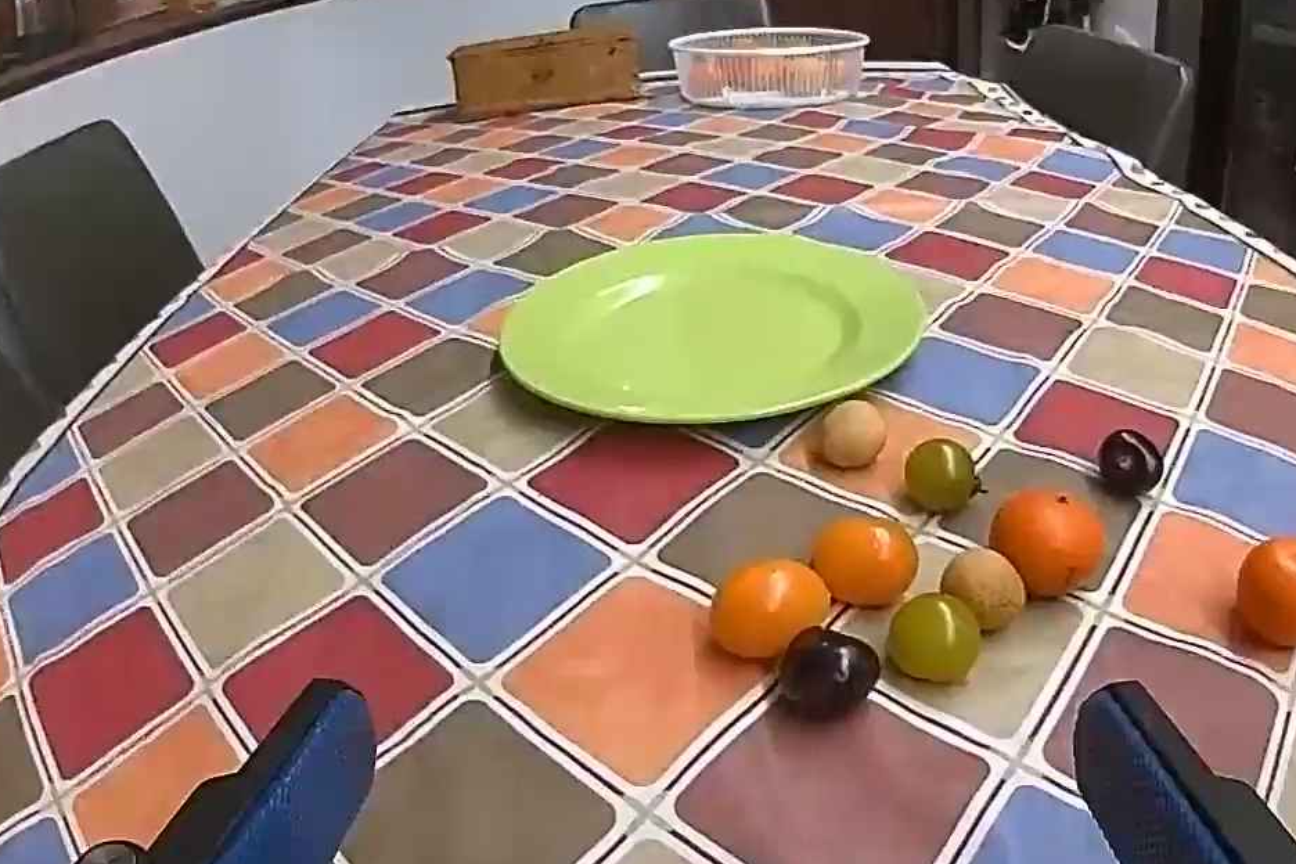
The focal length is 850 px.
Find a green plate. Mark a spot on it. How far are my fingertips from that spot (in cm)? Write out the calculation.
Where the fingertips would meet: at (723, 667), depth ≈ 13.1 cm
Green plate: at (691, 326), depth ≈ 45.7 cm
Forward = object depth − fingertip depth = 45.7 − 13.1 = 32.6 cm
Right of the fingertips ≈ -1.8 cm
Down from the fingertips ≈ -9.9 cm
Total distance = √(forward² + right² + down²) = √(32.6² + (-1.8)² + (-9.9)²) = 34.1 cm
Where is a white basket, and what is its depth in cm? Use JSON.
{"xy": [722, 63], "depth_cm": 95.3}
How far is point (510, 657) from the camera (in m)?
0.270
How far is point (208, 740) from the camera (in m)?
0.236
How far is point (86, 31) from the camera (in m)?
1.309
